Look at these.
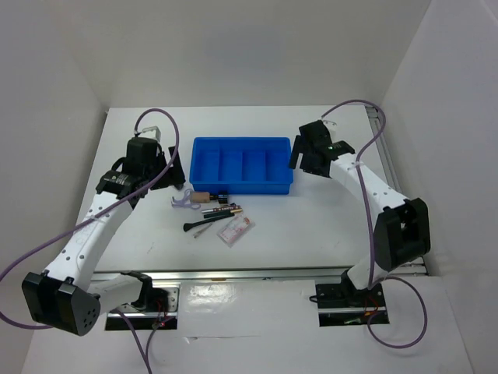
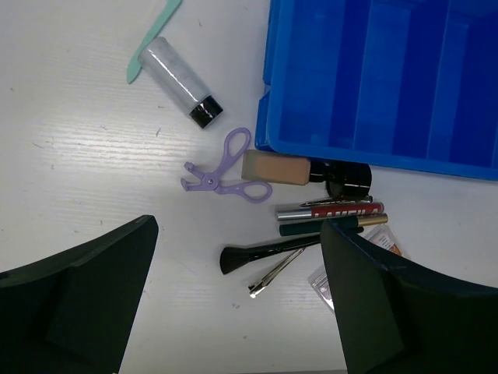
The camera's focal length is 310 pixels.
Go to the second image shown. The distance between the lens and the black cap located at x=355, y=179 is 32.0 cm.
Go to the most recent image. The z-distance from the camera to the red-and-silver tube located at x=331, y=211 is 34.7 cm.
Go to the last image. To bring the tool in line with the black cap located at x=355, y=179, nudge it right.
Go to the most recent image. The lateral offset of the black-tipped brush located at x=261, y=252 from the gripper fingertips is 1.9 cm to the right.
